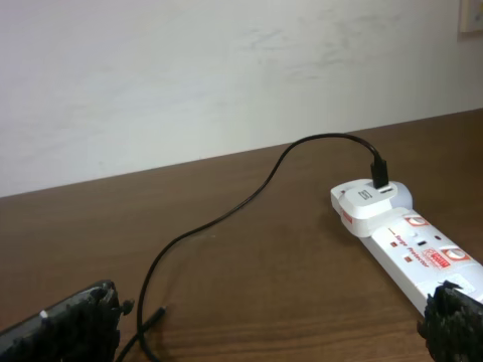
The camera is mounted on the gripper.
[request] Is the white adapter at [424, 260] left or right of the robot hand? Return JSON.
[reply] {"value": "right"}
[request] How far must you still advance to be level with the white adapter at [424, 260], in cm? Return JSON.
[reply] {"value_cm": 16.0}
